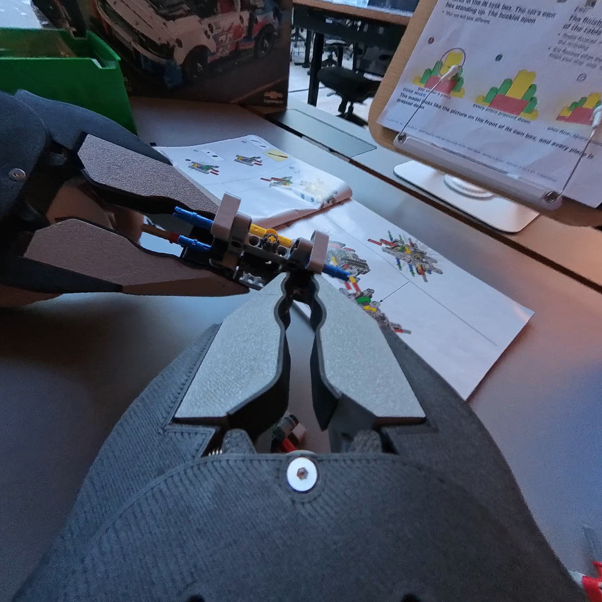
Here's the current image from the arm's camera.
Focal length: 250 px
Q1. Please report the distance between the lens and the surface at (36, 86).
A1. 325 mm

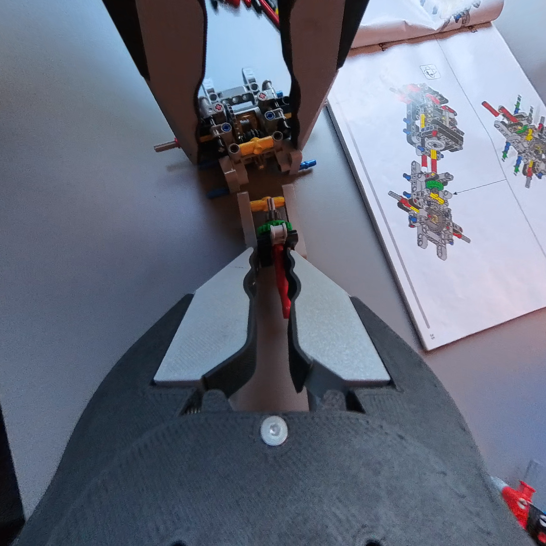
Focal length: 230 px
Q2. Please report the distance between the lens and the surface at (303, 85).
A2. 124 mm

